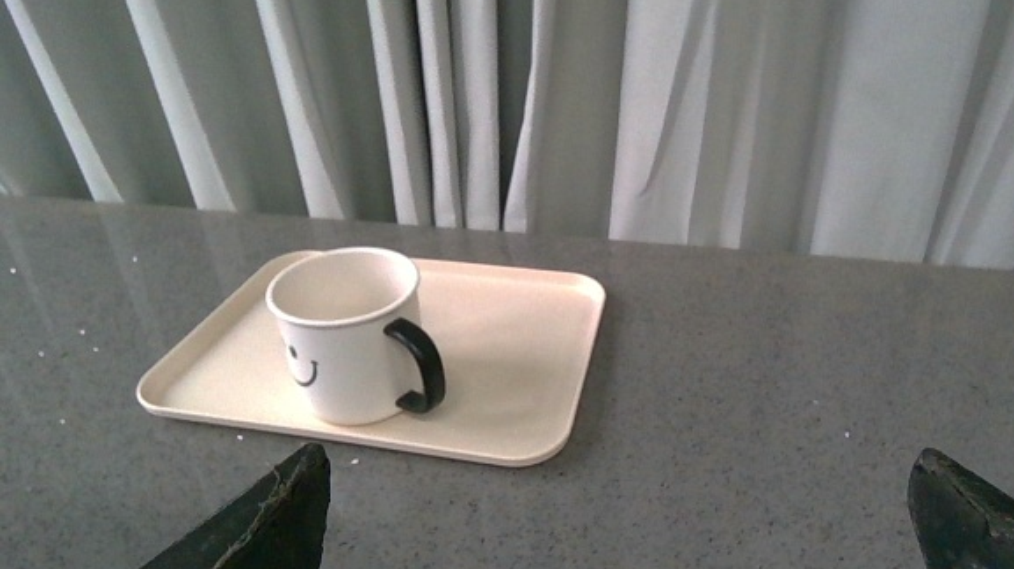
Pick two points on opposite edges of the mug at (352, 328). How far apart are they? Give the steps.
True size ≈ 12.2 cm
Edge pixels: (332, 250), (377, 420)
Size in pixels = √((377 - 332)² + (420 - 250)²) = 176 px
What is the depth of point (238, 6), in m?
0.659
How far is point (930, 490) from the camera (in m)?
0.095
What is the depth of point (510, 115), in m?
0.654
